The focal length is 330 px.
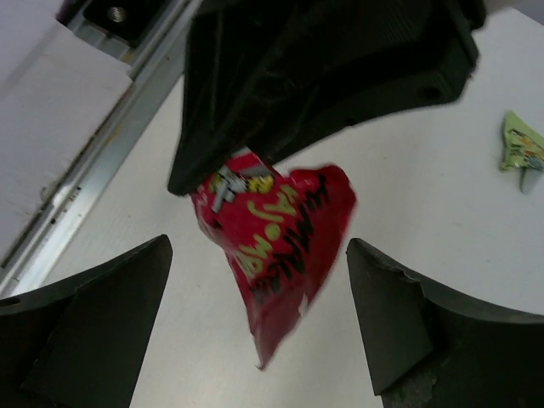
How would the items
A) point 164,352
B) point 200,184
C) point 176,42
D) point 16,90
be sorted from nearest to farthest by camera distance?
point 200,184, point 164,352, point 16,90, point 176,42

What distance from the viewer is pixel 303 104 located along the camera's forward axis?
132 millimetres

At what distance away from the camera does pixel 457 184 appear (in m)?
0.43

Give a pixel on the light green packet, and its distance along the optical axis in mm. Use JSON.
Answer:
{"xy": [523, 149], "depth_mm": 435}

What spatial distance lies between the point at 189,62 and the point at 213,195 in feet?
0.20

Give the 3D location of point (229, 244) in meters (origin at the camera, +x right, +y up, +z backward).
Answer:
(-0.017, -0.014, -0.137)

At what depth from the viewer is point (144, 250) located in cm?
12.3

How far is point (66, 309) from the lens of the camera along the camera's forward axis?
2.98 inches

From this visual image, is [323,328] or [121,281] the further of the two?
[323,328]

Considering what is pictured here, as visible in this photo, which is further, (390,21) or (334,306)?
(334,306)

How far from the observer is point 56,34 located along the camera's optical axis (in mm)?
375

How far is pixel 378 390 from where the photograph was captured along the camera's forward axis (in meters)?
0.11

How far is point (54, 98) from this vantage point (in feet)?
1.18

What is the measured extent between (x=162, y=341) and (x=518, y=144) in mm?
500

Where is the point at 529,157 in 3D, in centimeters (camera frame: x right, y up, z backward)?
(33.6, 6.7, -42.9)

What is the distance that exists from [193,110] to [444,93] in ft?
0.34

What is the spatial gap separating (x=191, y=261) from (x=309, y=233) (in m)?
0.25

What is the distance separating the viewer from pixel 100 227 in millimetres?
340
